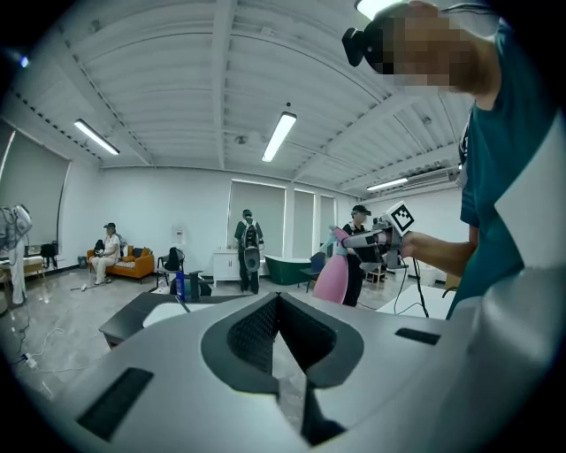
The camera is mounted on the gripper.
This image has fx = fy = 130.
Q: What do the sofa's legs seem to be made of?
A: The photo doesn't show the sofa's legs clearly enough to tell what they are made of.
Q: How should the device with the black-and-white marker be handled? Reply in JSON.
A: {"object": "device with black-and-white marker", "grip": "hold it firmly by its body", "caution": "keep the marker uncovered and avoid tugging any cables"}
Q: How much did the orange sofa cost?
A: I can't tell the orange sofa's price from the photo.
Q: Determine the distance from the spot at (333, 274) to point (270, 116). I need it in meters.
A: 2.36 metres
